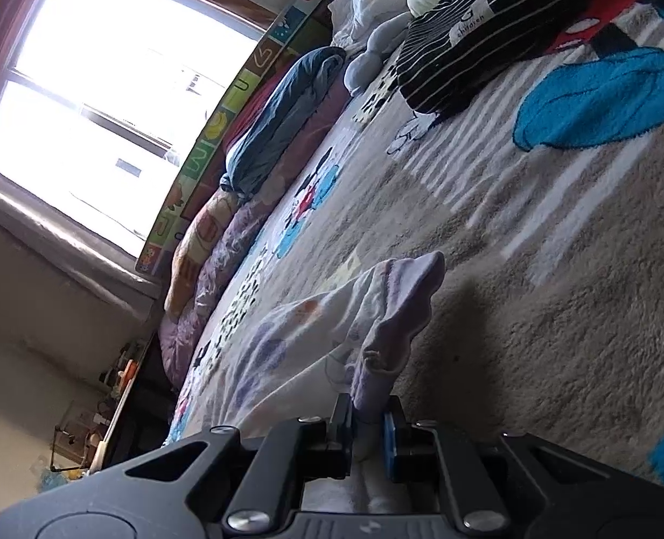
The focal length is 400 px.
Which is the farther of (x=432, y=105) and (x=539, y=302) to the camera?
(x=432, y=105)

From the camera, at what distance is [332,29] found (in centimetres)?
141.3

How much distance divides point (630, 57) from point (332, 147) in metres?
0.71

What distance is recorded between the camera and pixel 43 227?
1.54 metres

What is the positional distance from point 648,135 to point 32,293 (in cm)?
238.7

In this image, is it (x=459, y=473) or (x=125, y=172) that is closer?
(x=459, y=473)

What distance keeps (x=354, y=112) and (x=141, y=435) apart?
2.11m

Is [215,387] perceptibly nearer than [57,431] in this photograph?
Yes

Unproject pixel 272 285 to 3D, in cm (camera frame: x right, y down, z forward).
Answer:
(-8.7, 2.2, 58.1)

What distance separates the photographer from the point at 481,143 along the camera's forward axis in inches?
9.21

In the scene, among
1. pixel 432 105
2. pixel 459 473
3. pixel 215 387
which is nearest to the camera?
pixel 459 473

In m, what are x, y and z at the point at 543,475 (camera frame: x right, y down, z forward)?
(0.039, 0.038, 0.060)

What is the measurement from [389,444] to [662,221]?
10.7cm

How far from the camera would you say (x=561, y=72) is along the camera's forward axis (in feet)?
0.61

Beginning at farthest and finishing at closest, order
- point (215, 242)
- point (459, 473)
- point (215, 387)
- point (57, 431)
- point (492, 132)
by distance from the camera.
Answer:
point (57, 431) → point (215, 242) → point (215, 387) → point (492, 132) → point (459, 473)

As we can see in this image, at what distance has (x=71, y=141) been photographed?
1594mm

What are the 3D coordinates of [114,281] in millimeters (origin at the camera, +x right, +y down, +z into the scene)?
(-1036, 32, 1710)

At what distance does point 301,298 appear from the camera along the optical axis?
41.6 centimetres

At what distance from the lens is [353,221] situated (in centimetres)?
38.8

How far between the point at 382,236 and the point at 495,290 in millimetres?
157

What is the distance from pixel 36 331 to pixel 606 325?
8.297ft

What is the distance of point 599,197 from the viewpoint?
0.407 ft

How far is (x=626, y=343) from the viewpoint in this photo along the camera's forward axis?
0.09 m
